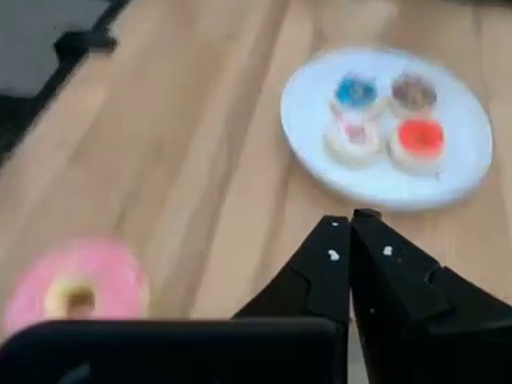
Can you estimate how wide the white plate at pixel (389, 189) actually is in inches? 7.7
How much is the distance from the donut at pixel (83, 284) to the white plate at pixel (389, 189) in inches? 9.2
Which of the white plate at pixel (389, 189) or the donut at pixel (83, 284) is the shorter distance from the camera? donut
